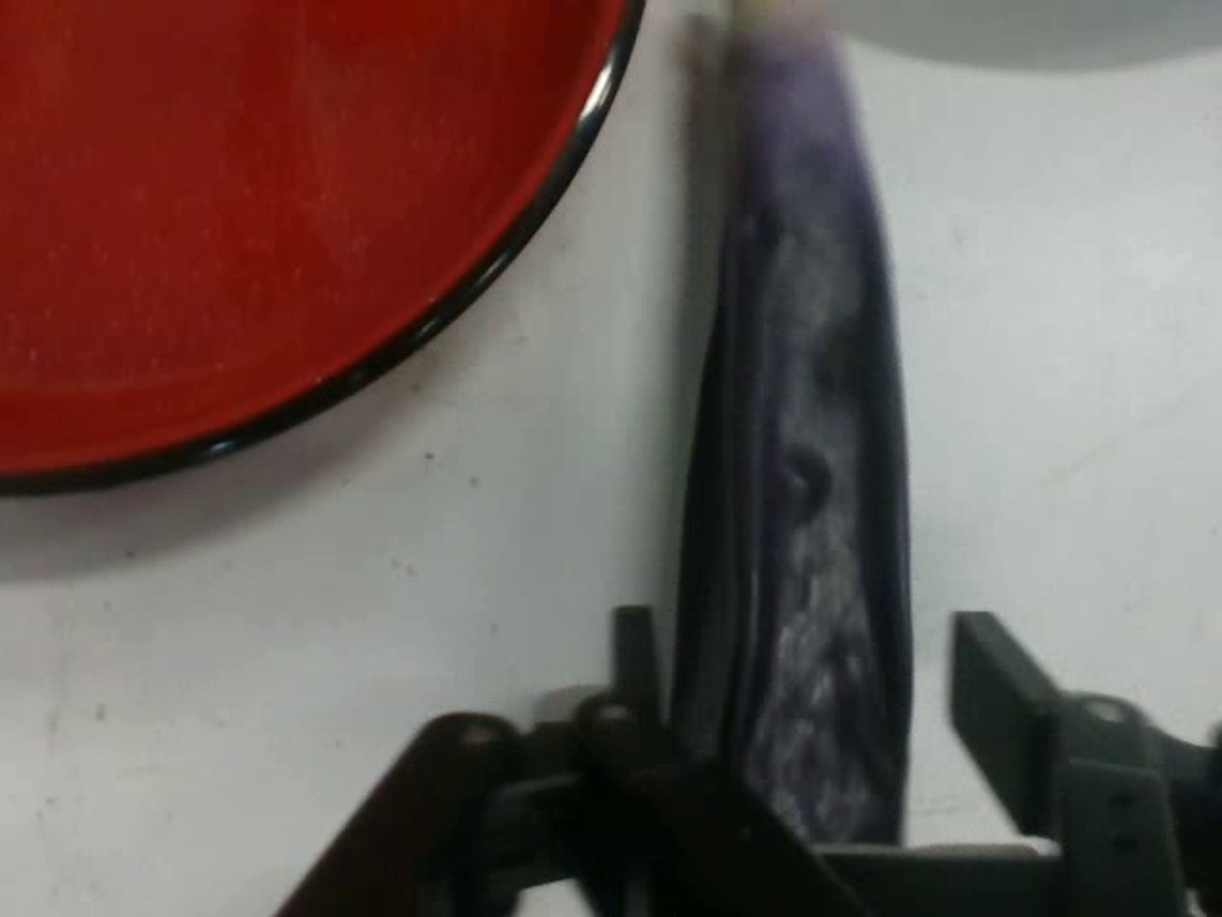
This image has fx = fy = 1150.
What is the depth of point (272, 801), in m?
0.232
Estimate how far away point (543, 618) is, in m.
0.237
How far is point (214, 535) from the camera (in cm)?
24.3
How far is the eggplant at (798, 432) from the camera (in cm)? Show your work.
Actual span ≈ 4.1 cm
Edge pixels: (698, 428), (905, 438)
Span in the image = √((905 - 698)² + (438 - 428)²) = 207 px
Distance = focal length · actual span / span in the image = 1150 · 4.1 / 207 = 22.8 cm
